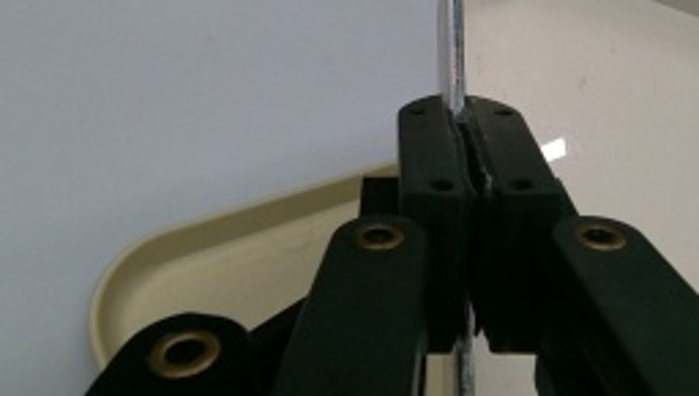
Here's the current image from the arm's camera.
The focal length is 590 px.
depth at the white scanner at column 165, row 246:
No white scanner in view.
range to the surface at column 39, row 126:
25.4 centimetres.
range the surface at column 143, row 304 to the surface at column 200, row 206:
4.8 centimetres.
